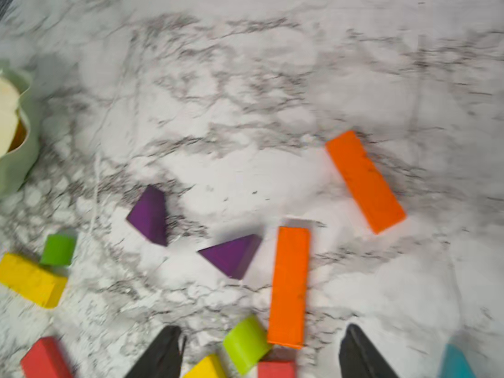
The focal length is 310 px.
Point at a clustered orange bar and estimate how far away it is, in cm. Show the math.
Pixel: (289, 287)
Edges: (272, 285), (307, 288)
Size in pixels = √((307 - 272)² + (288 - 285)²) = 35 px
Real size ≈ 3.0 cm
Distance from the camera = focal length · real size / size in pixels = 310 · 3.0 / 35 = 26.6 cm
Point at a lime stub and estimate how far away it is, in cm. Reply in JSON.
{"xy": [246, 350], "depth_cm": 24.9}
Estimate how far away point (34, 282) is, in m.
0.330
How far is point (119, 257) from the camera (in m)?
0.330
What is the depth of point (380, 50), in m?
0.328
